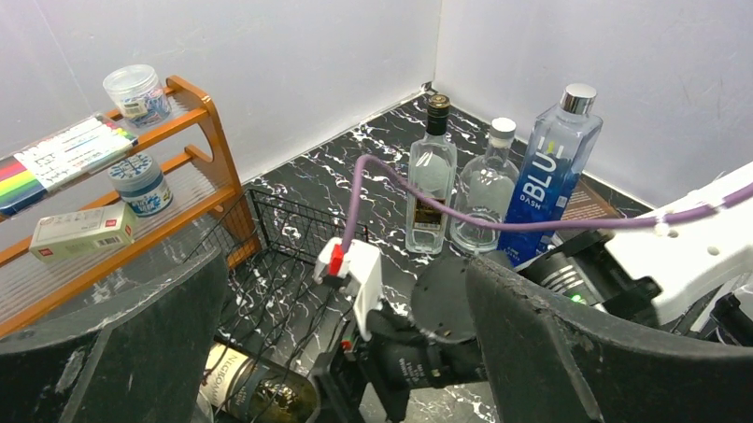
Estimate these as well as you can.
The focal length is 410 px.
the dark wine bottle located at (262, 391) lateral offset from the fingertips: Left by 10 centimetres
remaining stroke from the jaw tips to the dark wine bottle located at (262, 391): 5 centimetres
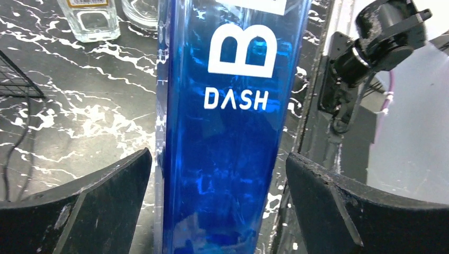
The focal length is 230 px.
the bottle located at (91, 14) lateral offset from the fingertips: Left by 16 centimetres
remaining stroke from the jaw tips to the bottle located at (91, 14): 22 centimetres
